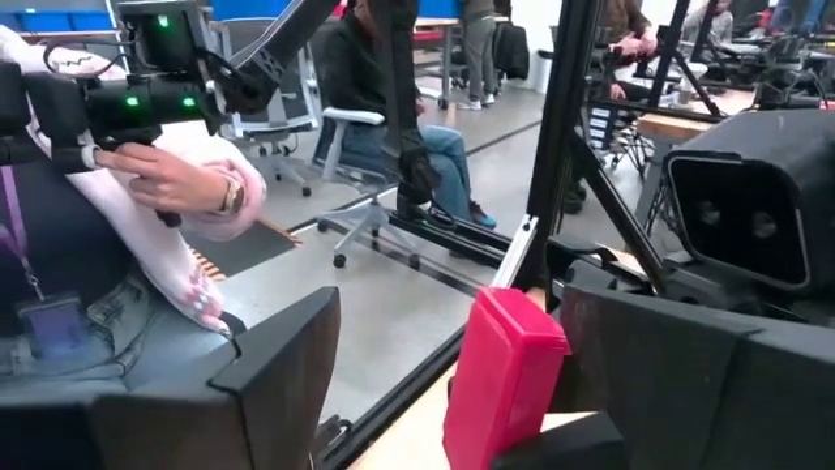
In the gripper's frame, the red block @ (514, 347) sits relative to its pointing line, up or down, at 1 centimeter down.
